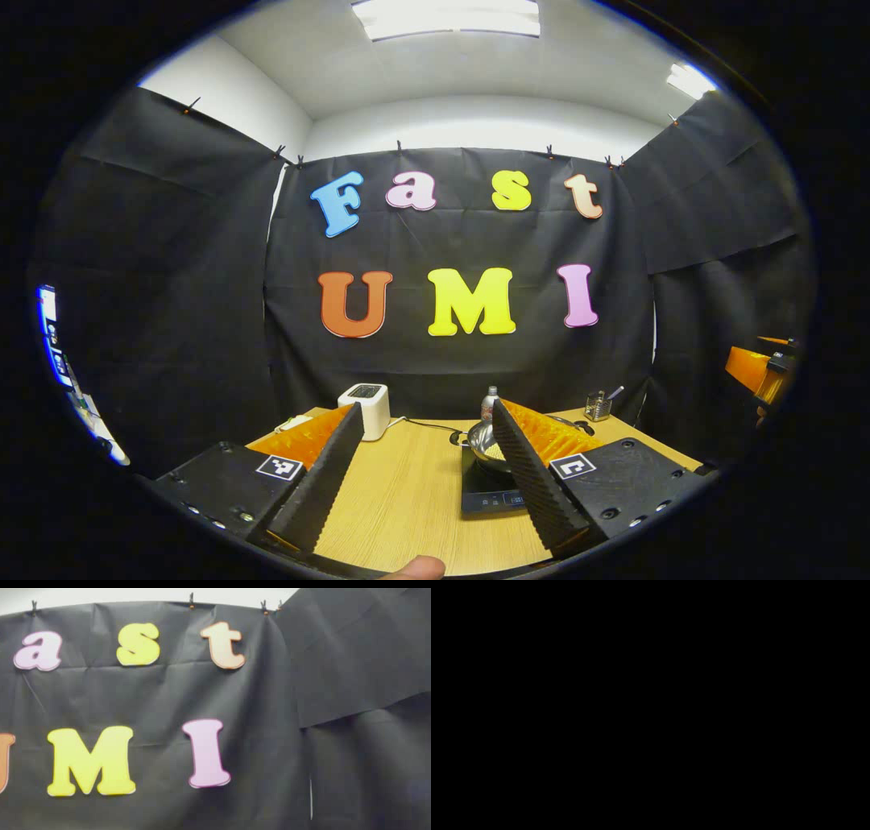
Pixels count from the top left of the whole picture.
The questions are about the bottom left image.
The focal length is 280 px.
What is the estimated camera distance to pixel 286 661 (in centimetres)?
125.4

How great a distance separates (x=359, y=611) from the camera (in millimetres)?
835

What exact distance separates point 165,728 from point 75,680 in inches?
18.40

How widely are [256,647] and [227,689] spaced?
11.65 inches

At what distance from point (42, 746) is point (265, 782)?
3.059 ft

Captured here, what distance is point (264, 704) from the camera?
1.16m

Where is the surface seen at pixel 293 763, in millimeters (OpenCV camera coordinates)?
(328, 243, 1074)

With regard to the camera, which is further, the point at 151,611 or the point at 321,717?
the point at 151,611

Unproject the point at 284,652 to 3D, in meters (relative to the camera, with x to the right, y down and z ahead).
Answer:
(0.341, -0.316, 1.271)

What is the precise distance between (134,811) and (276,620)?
1.25 meters

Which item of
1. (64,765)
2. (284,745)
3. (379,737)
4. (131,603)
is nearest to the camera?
(379,737)

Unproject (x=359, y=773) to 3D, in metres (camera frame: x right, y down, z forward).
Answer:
(0.509, 0.224, 0.819)

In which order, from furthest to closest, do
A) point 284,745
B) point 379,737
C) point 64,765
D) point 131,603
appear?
1. point 131,603
2. point 284,745
3. point 64,765
4. point 379,737

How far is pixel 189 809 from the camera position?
95.0 centimetres

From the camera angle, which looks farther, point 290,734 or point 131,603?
point 131,603

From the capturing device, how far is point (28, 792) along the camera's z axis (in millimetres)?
828

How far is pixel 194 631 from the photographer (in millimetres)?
1274

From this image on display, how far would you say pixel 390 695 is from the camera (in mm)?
727

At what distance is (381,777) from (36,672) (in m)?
1.42

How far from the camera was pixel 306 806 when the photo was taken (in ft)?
3.35

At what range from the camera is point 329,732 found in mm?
981

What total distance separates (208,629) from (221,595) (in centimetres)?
33.4

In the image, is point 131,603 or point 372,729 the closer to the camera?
point 372,729
